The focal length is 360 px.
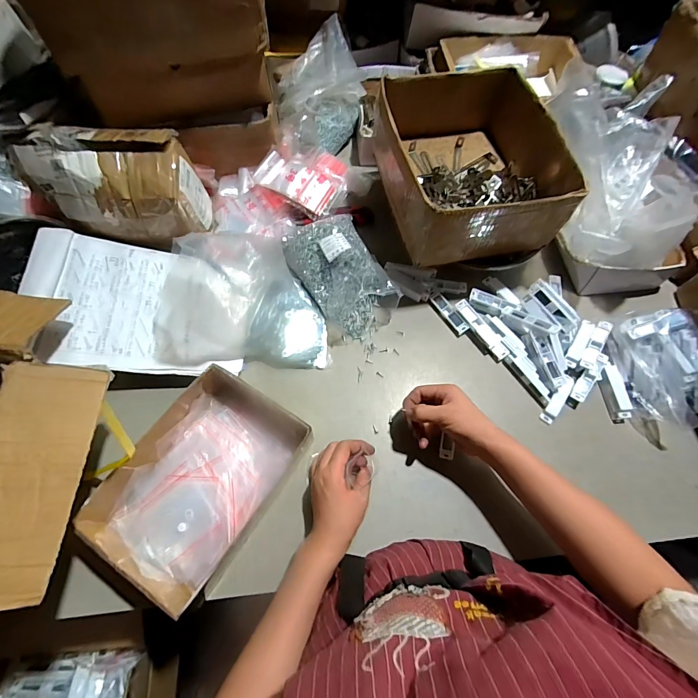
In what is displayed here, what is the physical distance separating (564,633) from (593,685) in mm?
25

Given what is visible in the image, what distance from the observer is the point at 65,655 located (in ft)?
1.823

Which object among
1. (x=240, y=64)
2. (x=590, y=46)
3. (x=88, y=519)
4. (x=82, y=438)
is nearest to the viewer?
(x=82, y=438)

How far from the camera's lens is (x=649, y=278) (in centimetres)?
65.3

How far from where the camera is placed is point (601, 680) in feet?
0.631

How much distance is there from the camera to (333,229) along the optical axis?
0.625 meters

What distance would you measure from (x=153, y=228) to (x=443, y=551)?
62.2 cm

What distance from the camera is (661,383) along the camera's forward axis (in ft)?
1.792

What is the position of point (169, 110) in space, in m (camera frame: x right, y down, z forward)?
(-0.308, -0.409, 0.624)

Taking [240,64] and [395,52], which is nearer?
[240,64]

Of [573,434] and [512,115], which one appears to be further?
[512,115]

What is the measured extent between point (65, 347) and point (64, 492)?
234 millimetres

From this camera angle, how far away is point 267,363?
1.912ft

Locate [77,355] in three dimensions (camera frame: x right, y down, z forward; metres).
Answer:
(-0.383, 0.010, 0.515)

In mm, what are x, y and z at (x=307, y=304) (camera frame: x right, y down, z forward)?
(-68, -73, 601)

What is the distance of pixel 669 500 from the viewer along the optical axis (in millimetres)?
517

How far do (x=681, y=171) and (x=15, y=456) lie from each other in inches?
40.16

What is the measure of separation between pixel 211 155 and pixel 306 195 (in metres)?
0.203

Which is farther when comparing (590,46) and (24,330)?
(590,46)

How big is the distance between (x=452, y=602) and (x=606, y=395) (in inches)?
17.65

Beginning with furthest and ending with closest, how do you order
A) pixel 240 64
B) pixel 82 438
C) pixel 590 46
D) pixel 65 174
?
pixel 590 46
pixel 240 64
pixel 65 174
pixel 82 438

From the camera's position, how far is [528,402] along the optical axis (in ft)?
1.912

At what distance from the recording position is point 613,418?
1.873 feet
